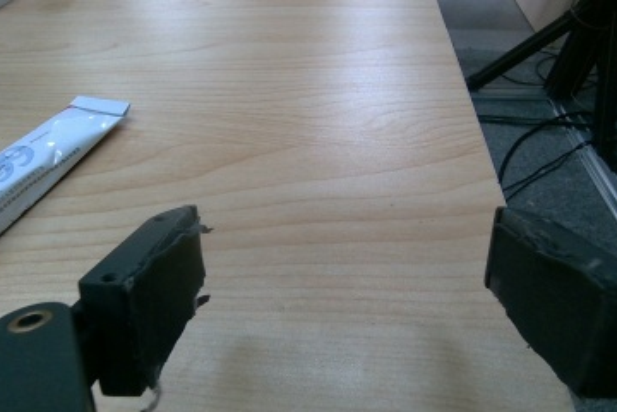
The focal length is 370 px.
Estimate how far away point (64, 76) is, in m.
0.218
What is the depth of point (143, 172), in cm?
16.5
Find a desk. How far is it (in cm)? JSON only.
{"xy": [312, 110], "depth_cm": 18.9}
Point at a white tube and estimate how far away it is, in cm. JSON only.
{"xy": [17, 175], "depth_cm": 14.6}
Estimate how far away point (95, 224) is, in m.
0.147
